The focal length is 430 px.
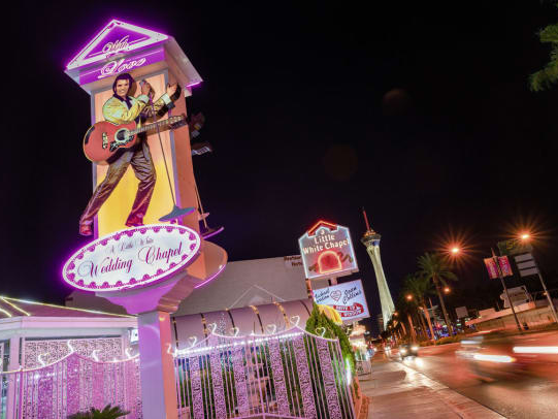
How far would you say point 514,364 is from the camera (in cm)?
1940

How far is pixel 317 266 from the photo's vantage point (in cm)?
3034

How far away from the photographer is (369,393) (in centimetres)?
1674

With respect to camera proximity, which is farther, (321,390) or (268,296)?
(268,296)

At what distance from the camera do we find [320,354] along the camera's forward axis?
34.9ft

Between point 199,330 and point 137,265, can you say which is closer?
point 137,265

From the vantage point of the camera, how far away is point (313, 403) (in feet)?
33.3

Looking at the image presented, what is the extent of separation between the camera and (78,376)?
10774mm

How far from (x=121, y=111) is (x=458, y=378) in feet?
54.9

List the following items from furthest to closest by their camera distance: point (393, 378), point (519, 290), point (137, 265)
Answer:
point (519, 290) → point (393, 378) → point (137, 265)

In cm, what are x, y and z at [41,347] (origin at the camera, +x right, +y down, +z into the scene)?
(-783, 455, 1461)

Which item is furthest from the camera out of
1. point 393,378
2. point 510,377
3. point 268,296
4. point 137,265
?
point 268,296

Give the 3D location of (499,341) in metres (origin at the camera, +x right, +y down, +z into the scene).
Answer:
(18.91, 11.27, 36.68)

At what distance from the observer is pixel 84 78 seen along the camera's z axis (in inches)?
465

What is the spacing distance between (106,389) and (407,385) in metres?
12.0

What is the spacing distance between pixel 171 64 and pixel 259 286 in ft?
94.6

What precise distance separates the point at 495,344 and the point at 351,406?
28716 mm

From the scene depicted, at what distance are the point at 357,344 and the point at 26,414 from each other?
24511 mm

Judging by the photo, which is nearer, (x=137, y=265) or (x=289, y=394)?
(x=137, y=265)

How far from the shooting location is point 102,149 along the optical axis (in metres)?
10.8

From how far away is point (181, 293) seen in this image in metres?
9.67

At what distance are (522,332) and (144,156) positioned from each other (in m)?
41.8

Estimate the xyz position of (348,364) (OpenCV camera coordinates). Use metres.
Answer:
(2.00, 4.49, 12.51)
